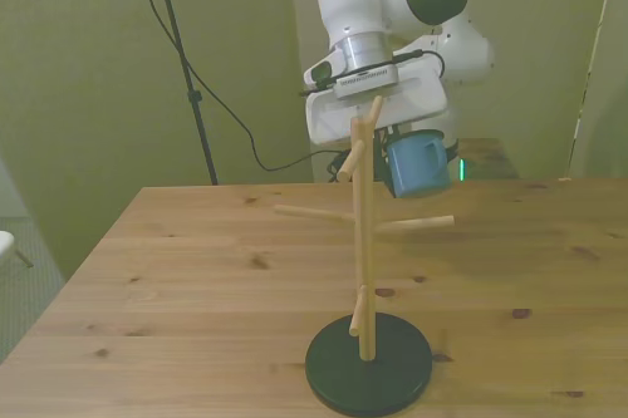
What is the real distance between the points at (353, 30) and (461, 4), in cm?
15.7
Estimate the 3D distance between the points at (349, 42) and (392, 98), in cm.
9.5
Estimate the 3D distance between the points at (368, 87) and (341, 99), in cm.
4.3
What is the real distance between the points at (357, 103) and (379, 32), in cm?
10.0
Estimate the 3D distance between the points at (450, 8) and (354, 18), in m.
0.132
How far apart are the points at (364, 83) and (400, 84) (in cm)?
4.9
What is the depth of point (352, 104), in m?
0.693
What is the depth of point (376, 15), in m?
0.681
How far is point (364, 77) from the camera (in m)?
0.676
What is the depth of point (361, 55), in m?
0.664
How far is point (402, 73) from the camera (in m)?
0.682
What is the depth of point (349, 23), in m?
0.668
